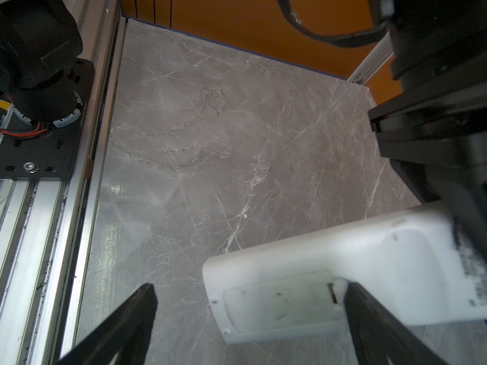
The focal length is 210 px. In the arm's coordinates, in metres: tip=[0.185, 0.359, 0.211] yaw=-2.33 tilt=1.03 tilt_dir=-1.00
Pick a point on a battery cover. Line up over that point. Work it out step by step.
Battery cover: at (281, 303)
Spot straight below the gripper: (240, 294)
Gap right in the picture ≈ 0.019 m
Gap up in the picture ≈ -0.004 m
Picture right, in the arm's axes = (cos(yaw), sin(yaw)) = (cos(-2.33), sin(-2.33)) = (-0.688, -0.725)
Picture up, in the arm's axes = (-sin(yaw), cos(yaw)) = (0.725, -0.688)
Move = gap right × picture right + gap up × picture up = 0.019 × (-0.688, -0.725) + (-0.004) × (0.725, -0.688) = (-0.016, -0.011) m
New position = tip + move = (0.185, 0.359) + (-0.016, -0.011) = (0.169, 0.348) m
Distance to move = √((-0.016)² + (-0.011)²) = 0.019 m
Lined up before moving (within 0.02 m)? 0.019 < 0.02, so yes
